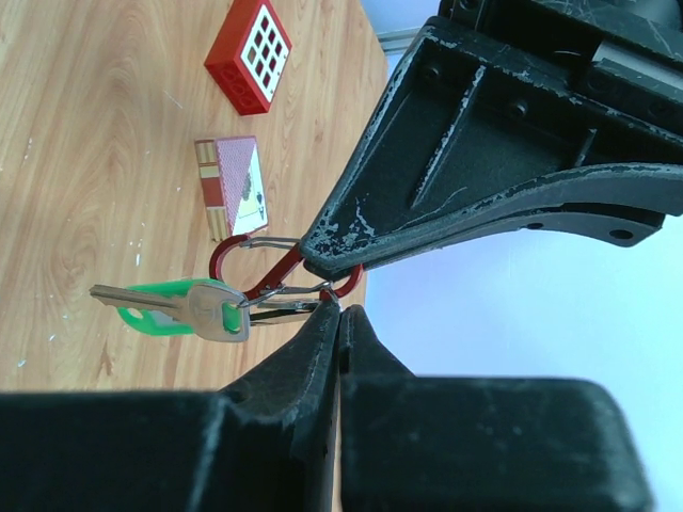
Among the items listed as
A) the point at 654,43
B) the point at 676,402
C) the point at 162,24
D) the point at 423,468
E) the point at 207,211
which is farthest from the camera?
the point at 676,402

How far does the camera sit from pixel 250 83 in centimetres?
41.2

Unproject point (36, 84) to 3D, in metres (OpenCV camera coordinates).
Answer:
(-0.177, -0.100, 0.270)

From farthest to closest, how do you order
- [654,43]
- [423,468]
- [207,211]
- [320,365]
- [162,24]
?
[207,211] → [162,24] → [654,43] → [320,365] → [423,468]

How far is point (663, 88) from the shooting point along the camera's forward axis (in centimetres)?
12.1

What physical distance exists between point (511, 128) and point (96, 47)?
28.5cm

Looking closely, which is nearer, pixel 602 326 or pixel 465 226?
pixel 465 226

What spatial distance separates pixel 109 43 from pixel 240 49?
0.116 m

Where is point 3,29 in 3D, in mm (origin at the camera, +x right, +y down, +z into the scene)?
(-183, -123, 253)

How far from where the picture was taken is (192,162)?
39.1cm

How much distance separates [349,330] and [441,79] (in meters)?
0.089

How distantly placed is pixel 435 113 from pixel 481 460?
5.20 inches

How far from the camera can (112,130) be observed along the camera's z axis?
1.044 ft

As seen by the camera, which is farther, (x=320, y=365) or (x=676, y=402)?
(x=676, y=402)

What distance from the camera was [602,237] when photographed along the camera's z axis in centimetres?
16.5

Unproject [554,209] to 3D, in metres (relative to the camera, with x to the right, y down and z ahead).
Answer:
(0.072, -0.016, 0.152)

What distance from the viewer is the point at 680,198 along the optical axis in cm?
13.1

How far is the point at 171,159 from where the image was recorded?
1.210ft

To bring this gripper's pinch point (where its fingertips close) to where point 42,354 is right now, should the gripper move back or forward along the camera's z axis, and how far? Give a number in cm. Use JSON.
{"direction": "forward", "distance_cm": 12.6}

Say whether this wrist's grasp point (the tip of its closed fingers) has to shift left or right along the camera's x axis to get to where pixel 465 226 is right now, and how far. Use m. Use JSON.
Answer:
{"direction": "right", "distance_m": 0.039}

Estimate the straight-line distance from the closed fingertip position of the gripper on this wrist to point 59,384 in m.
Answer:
0.229

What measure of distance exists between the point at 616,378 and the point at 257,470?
29.04 inches

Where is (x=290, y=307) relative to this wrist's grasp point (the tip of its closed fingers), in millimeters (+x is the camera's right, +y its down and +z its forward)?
(-16, 0, 2)

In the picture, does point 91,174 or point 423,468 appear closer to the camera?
point 423,468

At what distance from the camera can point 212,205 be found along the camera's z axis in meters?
0.405

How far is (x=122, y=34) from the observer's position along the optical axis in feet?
1.060

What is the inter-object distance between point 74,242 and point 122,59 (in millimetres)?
134
